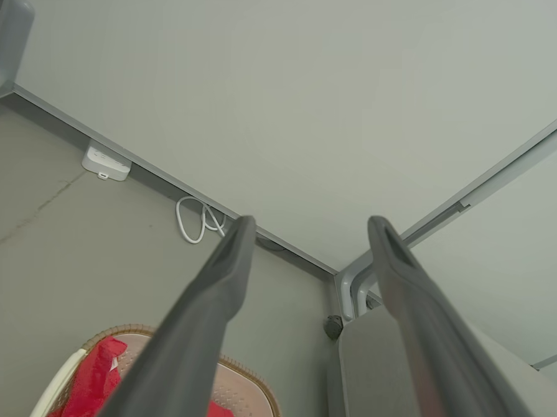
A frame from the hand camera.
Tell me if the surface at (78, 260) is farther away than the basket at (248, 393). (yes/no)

yes

